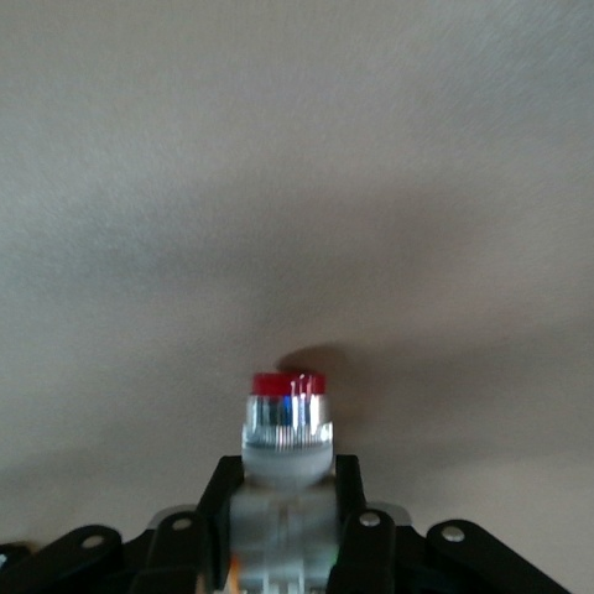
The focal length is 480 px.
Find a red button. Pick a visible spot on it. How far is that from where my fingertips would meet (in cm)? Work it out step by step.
Where the fingertips would meet: pixel (289, 483), depth ≈ 16.4 cm
Red button: pixel (287, 426), depth ≈ 14.0 cm
Ahead = object depth − fingertip depth = 14.0 − 16.4 = -2.4 cm
Right of the fingertips ≈ 0.1 cm
Down from the fingertips ≈ -2.6 cm
Distance = √(ahead² + right² + down²) = √((-2.4)² + 0.1² + (-2.6)²) = 3.5 cm
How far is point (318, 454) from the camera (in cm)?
14.2
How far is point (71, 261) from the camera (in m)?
0.158
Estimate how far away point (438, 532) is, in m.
0.109
